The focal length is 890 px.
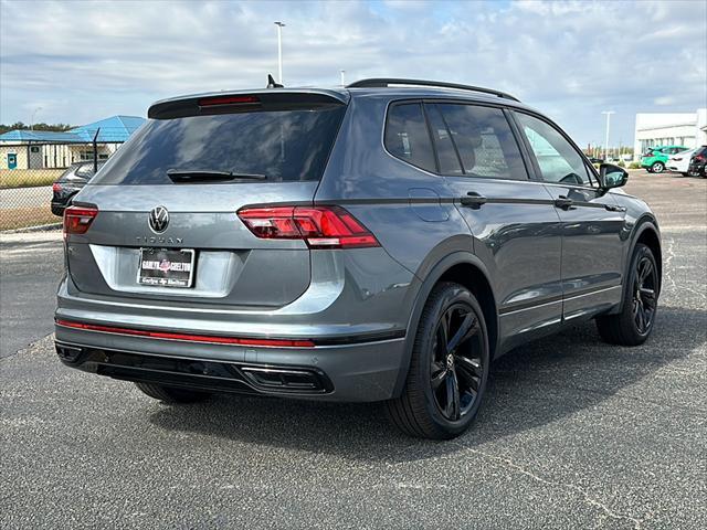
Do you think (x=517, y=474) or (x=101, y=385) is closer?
(x=517, y=474)

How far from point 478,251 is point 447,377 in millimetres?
678

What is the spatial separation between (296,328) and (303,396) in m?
0.33

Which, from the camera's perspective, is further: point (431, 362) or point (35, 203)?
point (35, 203)

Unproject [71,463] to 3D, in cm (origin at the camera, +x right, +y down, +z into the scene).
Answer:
(-135, 95, 424)

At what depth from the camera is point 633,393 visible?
5.37 metres

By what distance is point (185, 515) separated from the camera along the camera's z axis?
3600 mm

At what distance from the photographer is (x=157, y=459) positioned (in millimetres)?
4270

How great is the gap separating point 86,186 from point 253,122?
983 millimetres

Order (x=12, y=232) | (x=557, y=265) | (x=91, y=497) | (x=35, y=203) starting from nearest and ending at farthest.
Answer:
(x=91, y=497) → (x=557, y=265) → (x=12, y=232) → (x=35, y=203)

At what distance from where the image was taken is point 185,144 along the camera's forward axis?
4328 mm

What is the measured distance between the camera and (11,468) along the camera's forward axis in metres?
4.18

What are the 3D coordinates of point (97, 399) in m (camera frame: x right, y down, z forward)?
(-1.56, 0.82, 5.39)

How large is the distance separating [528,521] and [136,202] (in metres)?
2.24

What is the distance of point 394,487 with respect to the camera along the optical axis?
12.7 ft

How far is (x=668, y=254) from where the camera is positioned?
1270 cm

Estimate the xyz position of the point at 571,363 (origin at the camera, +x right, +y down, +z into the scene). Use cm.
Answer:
(152, 69, 617)

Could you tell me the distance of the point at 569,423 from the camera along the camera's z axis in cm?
477

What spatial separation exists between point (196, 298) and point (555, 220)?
2502 mm

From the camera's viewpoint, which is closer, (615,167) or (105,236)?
(105,236)

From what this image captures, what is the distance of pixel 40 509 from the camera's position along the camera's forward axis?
3674 mm

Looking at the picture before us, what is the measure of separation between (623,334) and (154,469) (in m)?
3.86

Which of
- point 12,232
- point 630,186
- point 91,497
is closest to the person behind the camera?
point 91,497
